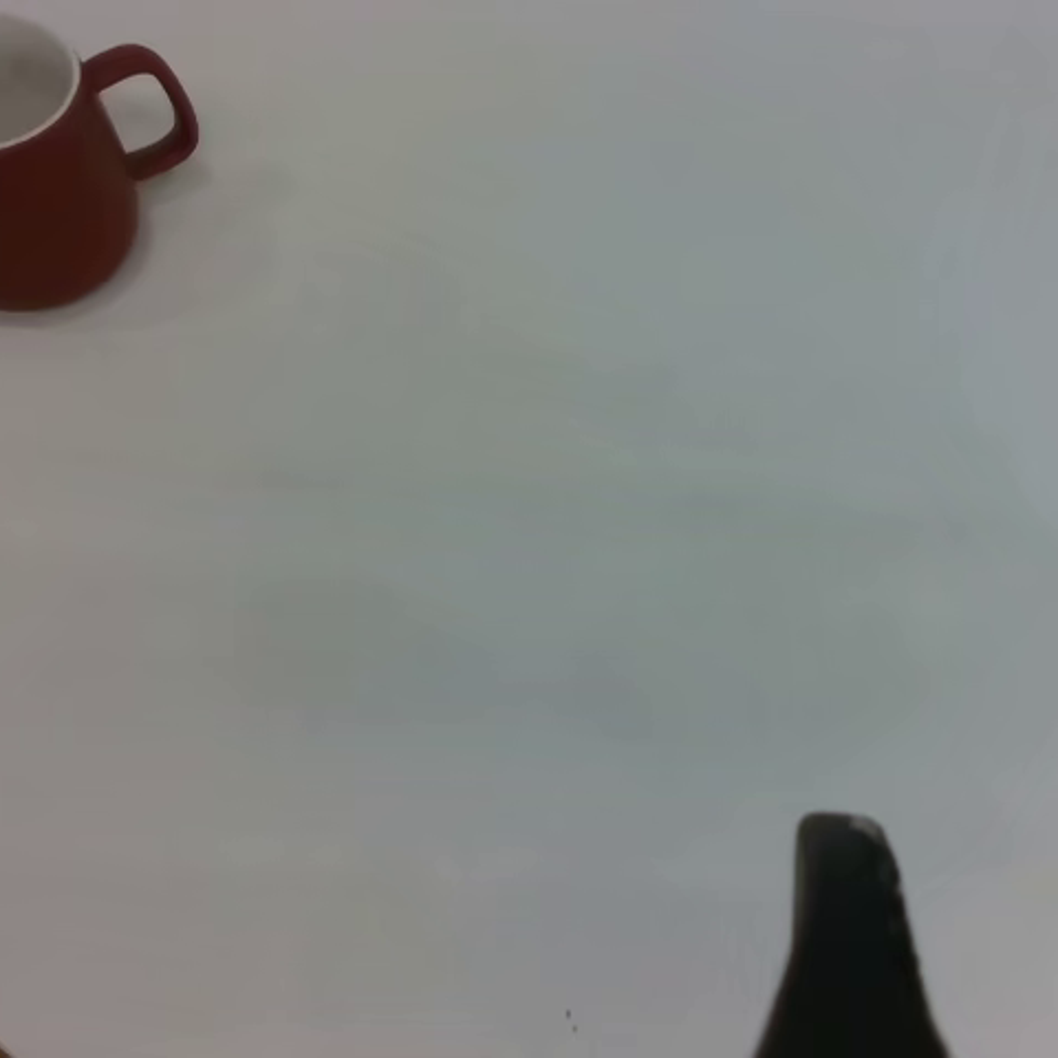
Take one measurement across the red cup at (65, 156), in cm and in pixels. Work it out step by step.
Real span ≈ 10.2 cm
Opposite edges: (65, 45), (65, 303)
Apparent span = 303 - 45 = 258 px
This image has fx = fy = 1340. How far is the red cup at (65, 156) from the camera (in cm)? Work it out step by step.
Depth = focal length * real span / apparent span = 1340 * 10.2 / 258 = 53.0 cm
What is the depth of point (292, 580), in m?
0.51
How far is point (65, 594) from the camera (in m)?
0.50
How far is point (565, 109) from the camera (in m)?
0.65
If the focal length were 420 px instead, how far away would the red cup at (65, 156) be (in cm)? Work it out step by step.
Depth = focal length * real span / apparent span = 420 * 10.2 / 258 = 16.6 cm
